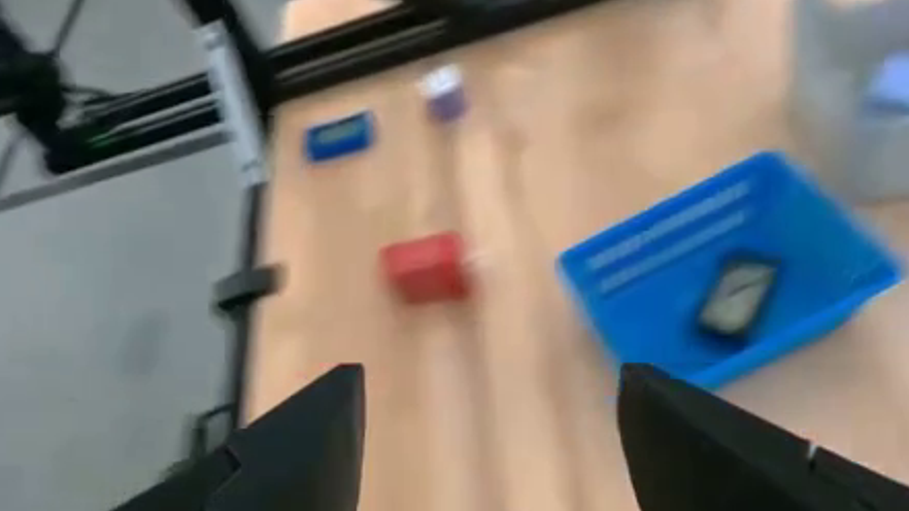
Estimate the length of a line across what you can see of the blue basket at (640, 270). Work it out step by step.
Real size ≈ 15.4 cm
Opposite edges: (602, 338), (847, 216)
Size in pixels = √((847 - 602)² + (338 - 216)²) = 274 px
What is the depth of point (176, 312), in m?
1.793
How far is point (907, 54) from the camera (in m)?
0.448
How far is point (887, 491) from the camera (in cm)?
6.3
